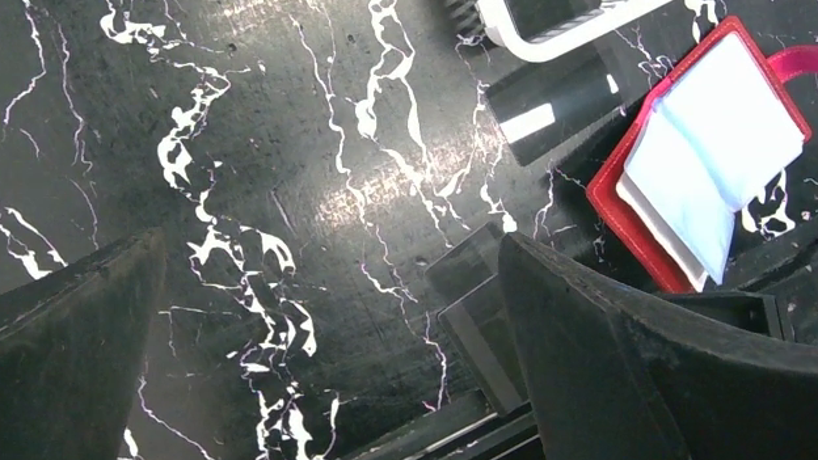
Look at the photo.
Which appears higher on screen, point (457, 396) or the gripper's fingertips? In the picture, the gripper's fingertips appear higher than point (457, 396).
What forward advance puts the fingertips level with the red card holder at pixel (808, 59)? The red card holder at pixel (808, 59) is 19.6 cm ahead.
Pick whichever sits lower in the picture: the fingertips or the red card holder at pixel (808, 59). The fingertips are lower in the picture.
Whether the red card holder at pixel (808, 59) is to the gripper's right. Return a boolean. true
